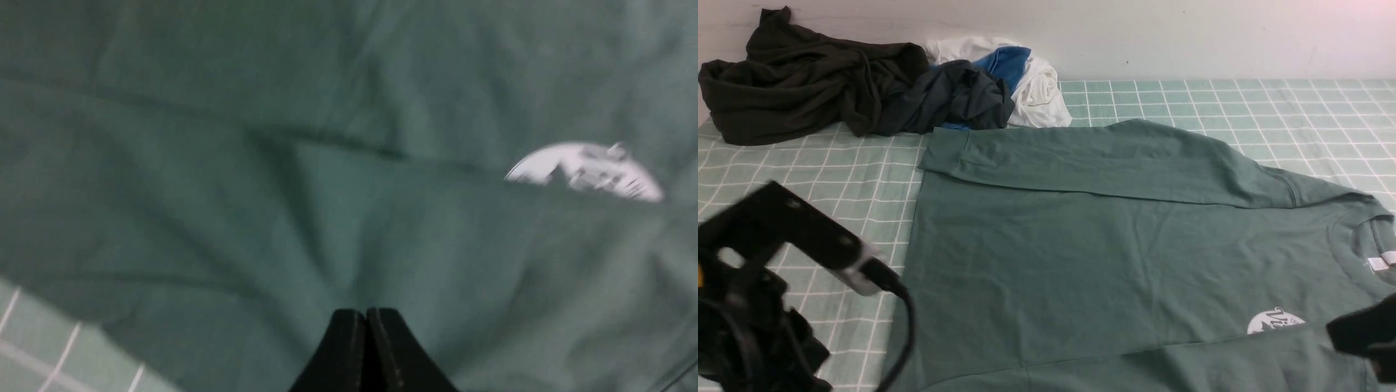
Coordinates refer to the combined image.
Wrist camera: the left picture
Give an estimate of the distance between the spot at 321,125 and the logo at 584,174. Use cm. No need to be exact. Leave out the unit. -> 15
Checking: how far is the spot at 175,129 from the spot at 79,90? Use cm. No need to be exact. Leave out the unit. -> 8
I want the one farther from the camera, the spot at 475,260 or the spot at 267,67. -> spot at 267,67
How far is the logo at 584,174 from where the picture was taken? Use cm. No need to be exact. Leave out the unit. -> 30
